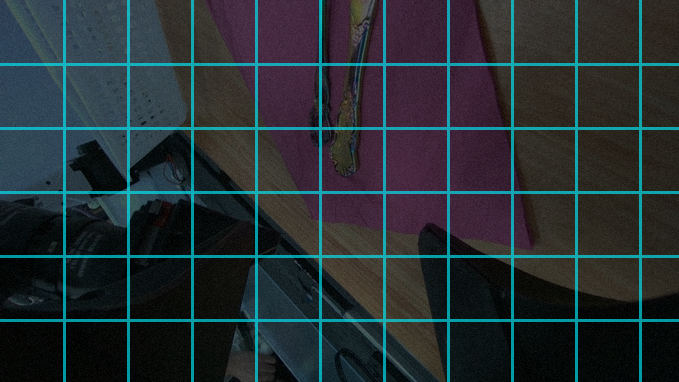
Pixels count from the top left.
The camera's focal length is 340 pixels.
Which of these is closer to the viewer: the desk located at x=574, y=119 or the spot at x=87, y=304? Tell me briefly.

That would be the spot at x=87, y=304.

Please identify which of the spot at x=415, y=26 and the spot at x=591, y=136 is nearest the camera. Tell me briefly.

The spot at x=591, y=136 is nearer the lens.

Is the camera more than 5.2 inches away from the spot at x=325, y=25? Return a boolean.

true

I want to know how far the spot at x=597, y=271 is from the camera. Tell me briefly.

Around 6 inches.

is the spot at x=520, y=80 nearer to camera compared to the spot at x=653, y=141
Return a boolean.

false

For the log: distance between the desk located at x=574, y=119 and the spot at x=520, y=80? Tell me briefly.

Somewhere around 1 inch.

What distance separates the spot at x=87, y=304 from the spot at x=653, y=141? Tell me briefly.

My estimate is 6 inches.

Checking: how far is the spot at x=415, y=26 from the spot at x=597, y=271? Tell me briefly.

It comes to 5 inches.

